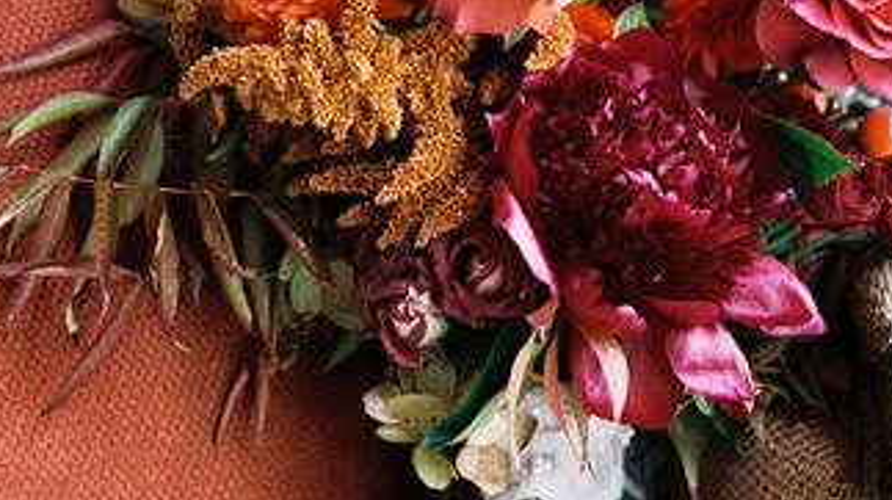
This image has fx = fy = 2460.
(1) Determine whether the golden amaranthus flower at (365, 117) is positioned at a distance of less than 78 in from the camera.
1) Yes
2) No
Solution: 1) Yes
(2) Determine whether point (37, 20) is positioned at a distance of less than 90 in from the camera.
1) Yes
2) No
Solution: 1) Yes
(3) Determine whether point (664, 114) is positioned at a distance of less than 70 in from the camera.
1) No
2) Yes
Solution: 2) Yes
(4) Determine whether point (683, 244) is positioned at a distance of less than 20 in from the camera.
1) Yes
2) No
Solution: 2) No
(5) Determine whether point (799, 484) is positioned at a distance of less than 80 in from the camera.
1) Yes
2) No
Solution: 1) Yes
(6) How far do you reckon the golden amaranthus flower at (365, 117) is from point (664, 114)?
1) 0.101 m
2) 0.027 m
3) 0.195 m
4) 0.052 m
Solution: 1) 0.101 m
